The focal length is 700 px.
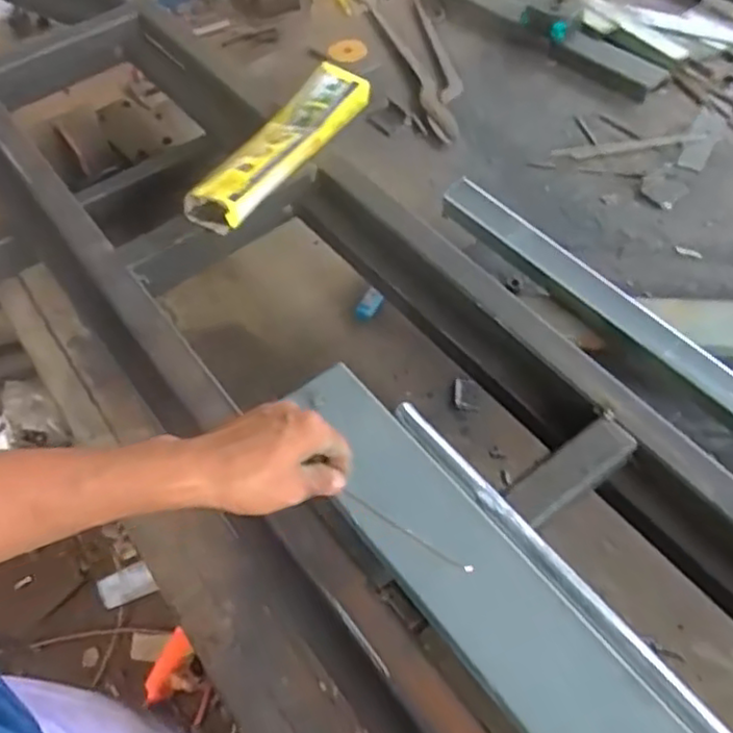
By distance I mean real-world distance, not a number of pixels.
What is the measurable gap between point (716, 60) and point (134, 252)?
1.025 meters

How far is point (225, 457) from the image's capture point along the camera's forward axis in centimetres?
45.5

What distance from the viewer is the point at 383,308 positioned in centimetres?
93.0

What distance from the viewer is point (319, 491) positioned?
1.679 ft

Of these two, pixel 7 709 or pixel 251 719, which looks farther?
pixel 251 719

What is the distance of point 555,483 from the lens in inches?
24.95

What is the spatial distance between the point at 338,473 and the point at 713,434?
19.51 inches

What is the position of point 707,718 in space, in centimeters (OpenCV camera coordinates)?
(23.9, 24.7, 49.3)

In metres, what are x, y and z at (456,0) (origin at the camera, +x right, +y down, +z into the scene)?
(0.171, -0.695, 1.337)

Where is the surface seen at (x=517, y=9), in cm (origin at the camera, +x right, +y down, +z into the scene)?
(27.2, -64.0, 126.2)

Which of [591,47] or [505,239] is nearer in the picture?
[505,239]

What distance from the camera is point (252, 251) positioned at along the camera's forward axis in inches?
39.49

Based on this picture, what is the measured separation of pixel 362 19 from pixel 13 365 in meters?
1.096

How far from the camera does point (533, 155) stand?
109.4 cm

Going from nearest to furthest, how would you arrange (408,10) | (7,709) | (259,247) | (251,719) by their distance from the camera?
(7,709)
(251,719)
(259,247)
(408,10)

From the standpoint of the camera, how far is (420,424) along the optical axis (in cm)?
65.2

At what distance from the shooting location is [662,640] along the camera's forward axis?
0.690 metres

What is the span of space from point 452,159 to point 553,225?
204 mm

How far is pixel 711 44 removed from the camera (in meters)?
1.240

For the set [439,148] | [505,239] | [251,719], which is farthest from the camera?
[439,148]

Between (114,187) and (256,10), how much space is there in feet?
6.096

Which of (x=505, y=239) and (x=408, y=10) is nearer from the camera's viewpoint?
(x=505, y=239)

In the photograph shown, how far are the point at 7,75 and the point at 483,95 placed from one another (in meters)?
0.777
